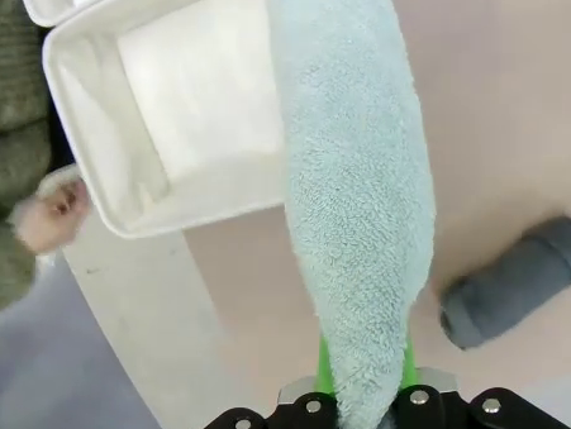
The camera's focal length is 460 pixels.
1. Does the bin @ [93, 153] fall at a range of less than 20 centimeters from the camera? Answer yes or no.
No.
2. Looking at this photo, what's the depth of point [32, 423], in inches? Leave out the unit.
92.2
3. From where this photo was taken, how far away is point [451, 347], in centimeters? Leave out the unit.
59.0
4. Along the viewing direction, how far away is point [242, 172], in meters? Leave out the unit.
0.485
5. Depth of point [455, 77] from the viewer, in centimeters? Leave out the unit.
46.3
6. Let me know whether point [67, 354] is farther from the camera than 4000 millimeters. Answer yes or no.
No.
